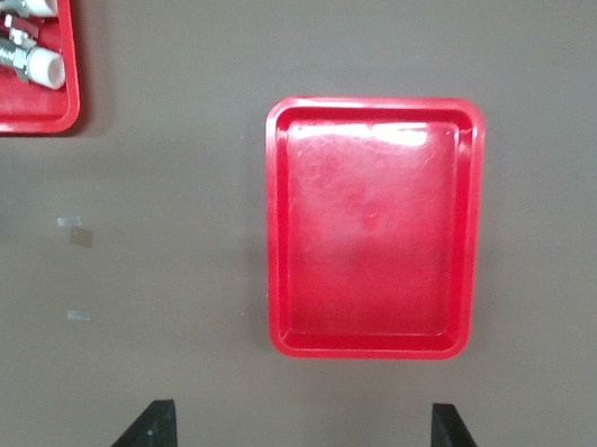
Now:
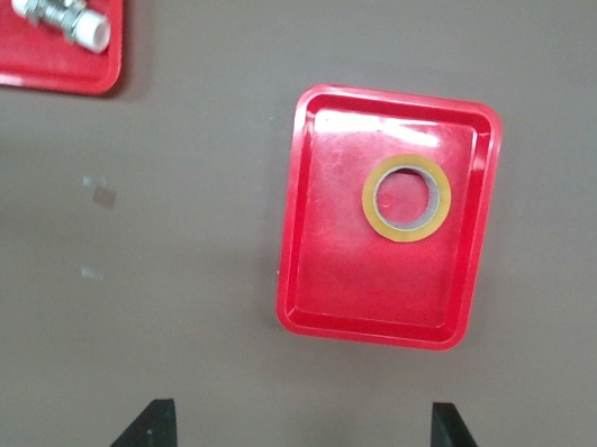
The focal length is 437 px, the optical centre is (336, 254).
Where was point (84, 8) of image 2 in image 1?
[35, 45]
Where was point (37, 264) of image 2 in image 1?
[21, 312]
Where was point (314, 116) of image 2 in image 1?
[286, 130]
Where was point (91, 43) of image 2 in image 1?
[47, 80]
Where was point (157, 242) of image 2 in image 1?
[141, 276]
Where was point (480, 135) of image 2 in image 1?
[462, 131]
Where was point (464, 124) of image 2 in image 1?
[444, 121]
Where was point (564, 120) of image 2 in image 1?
[550, 106]
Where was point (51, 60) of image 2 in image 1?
[8, 101]
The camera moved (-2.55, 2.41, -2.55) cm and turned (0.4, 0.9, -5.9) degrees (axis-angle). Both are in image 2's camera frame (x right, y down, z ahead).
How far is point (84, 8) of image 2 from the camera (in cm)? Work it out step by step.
In image 1: (35, 45)
Lens distortion: small
Corrected for the turn = (35, 45) rotated by (-0.4, -0.9, 5.9) degrees = (49, 16)
Shift in x = 49 − 84 = -35 px
Pixels from centre = 49 − 336 = -287 px
Depth = (focal length × move right − pixels from centre × move ahead) ÷ shift = (437 × (-2.55) − (-287) × (-2.55)) ÷ (-35) = (-1114.35 − 731.85) ÷ (-35) = -1846.2 ÷ (-35) = 52.7 cm
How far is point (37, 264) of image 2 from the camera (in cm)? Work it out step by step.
In image 1: (21, 312)
Lens distortion: small
Corrected for the turn = (21, 312) rotated by (-0.4, -0.9, 5.9) degrees = (6, 282)
Shift in x = 6 − 37 = -31 px
Pixels from centre = 6 − 336 = -330 px
Depth = (focal length × move right − pixels from centre × move ahead) ÷ shift = (437 × (-2.55) − (-330) × (-2.55)) ÷ (-31) = (-1114.35 − 841.5) ÷ (-31) = -1955.85 ÷ (-31) = 63.1 cm
